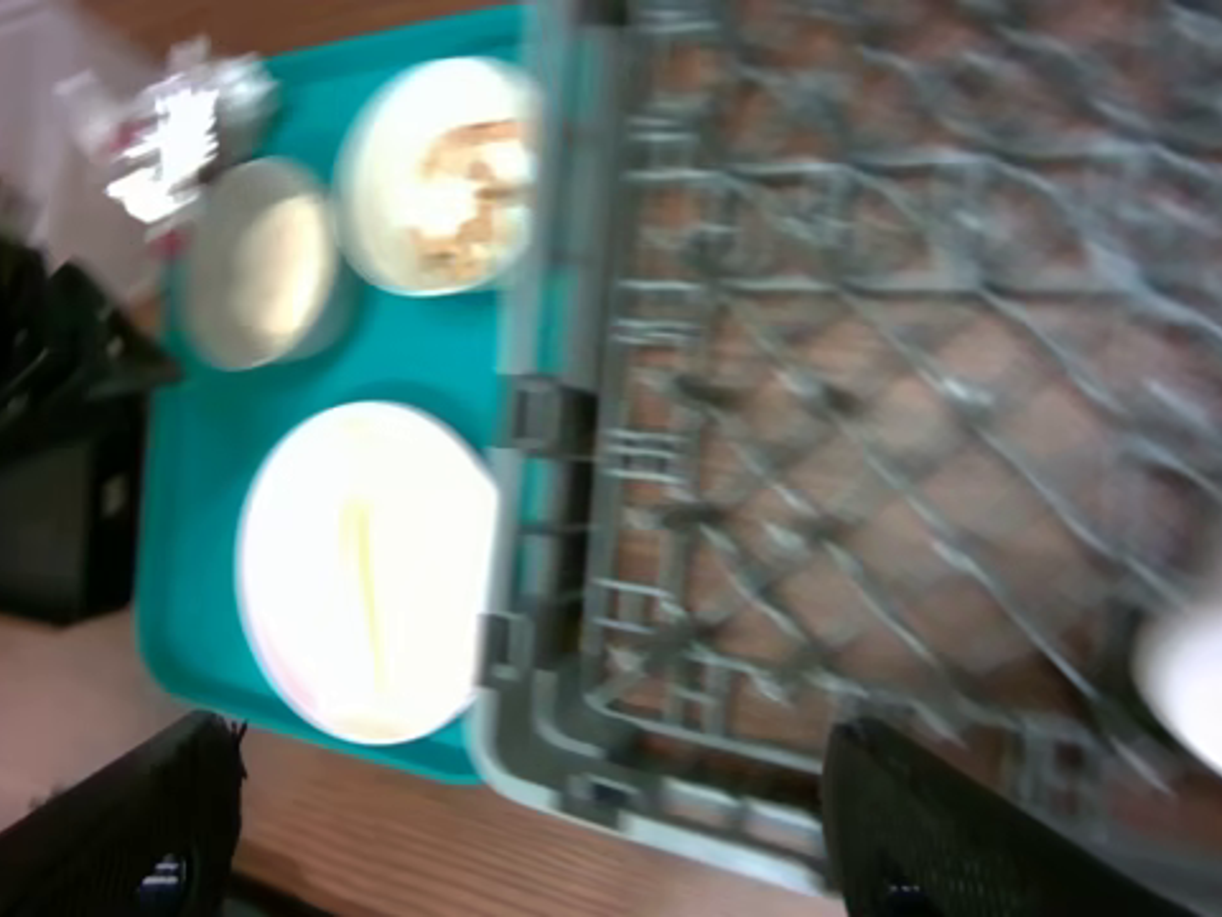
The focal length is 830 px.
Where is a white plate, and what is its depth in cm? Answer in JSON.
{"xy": [370, 508], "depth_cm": 47.2}
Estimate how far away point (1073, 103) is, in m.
0.315
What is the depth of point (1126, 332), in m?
0.305
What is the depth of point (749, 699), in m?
0.369
